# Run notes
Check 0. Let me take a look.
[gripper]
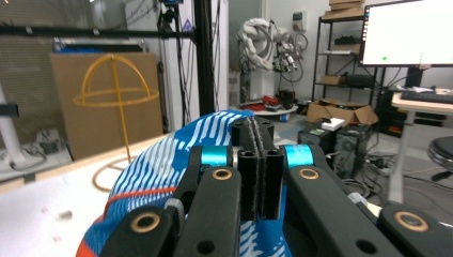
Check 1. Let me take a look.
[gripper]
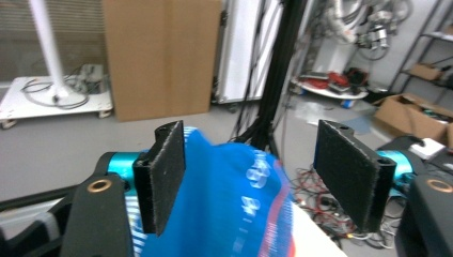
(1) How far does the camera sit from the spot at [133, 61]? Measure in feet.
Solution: 5.1
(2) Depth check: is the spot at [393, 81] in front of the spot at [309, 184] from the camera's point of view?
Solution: No.
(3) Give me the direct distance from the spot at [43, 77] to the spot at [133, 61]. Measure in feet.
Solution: 3.4
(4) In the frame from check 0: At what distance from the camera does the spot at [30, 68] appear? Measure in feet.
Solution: 6.6
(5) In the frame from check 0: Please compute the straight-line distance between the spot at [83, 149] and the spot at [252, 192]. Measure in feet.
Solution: 6.8
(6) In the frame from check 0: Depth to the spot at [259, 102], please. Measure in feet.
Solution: 10.3
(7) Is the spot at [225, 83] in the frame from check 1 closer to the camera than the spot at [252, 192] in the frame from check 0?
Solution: No.
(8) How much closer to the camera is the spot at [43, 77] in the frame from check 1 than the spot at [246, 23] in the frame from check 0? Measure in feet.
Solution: 3.1
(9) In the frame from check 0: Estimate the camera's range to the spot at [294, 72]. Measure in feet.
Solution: 11.5
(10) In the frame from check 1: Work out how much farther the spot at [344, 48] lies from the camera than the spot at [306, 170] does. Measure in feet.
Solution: 3.4
